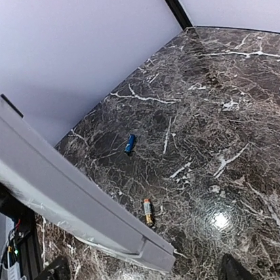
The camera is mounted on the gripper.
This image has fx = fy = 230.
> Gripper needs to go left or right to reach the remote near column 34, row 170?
Left
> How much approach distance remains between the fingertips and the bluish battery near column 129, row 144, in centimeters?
35.6 cm
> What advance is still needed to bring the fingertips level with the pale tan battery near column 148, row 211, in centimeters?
19.8 cm
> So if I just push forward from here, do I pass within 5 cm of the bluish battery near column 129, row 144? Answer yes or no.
No
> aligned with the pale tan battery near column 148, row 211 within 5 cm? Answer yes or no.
No
